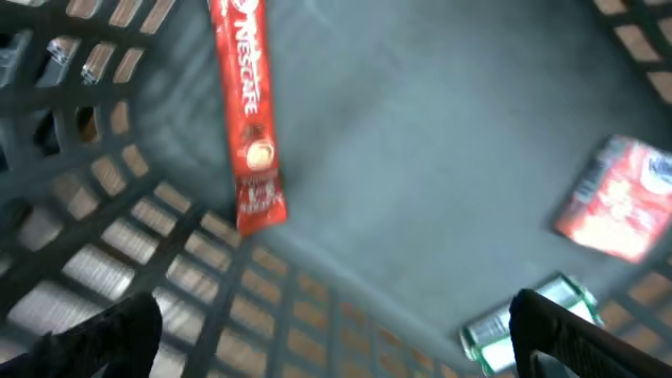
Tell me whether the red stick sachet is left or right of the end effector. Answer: left
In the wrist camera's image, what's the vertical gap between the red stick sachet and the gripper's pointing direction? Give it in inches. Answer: up 1.0 inches
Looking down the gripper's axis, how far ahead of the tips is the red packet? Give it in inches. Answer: ~4.8 inches
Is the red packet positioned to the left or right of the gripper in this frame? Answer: right
